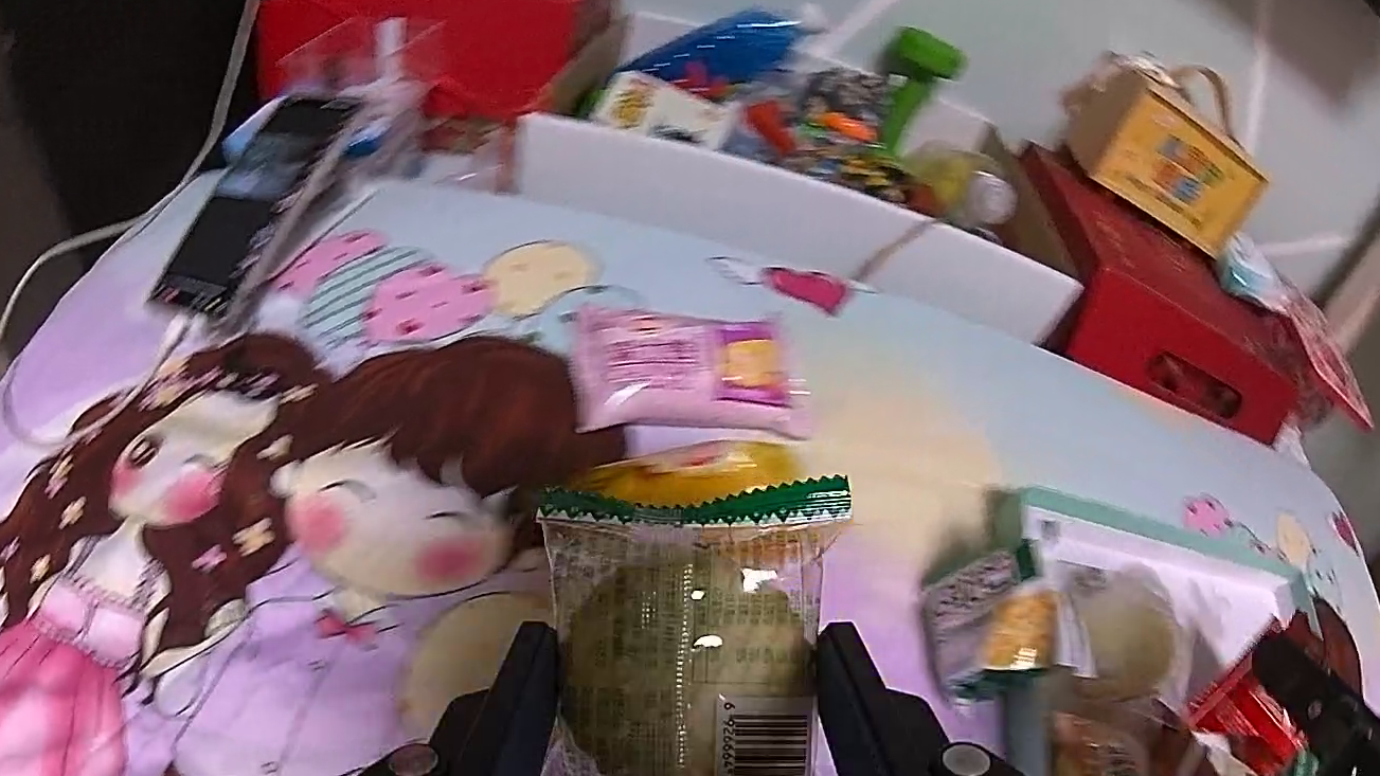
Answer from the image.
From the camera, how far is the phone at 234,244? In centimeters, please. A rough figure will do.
28 centimeters
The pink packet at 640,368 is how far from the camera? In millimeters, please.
273 millimeters
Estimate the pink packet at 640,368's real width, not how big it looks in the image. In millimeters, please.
49 millimeters
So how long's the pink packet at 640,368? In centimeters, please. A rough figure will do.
10 centimeters
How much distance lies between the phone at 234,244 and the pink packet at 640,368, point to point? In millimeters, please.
238 millimeters
